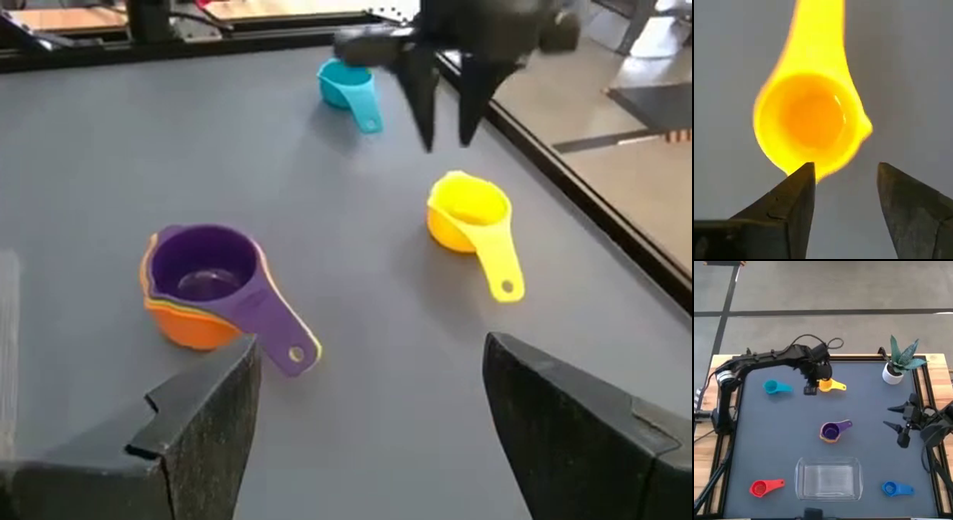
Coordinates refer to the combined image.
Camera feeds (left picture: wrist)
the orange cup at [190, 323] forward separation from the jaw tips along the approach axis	21 centimeters
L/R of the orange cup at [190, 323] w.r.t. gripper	left
